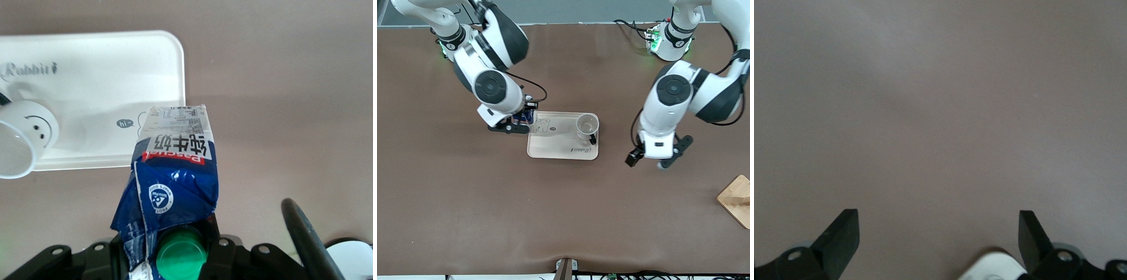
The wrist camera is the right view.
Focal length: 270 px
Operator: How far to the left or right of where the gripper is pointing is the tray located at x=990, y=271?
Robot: 6.1 cm to the right
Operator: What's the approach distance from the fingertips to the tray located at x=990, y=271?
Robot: 22.2 cm
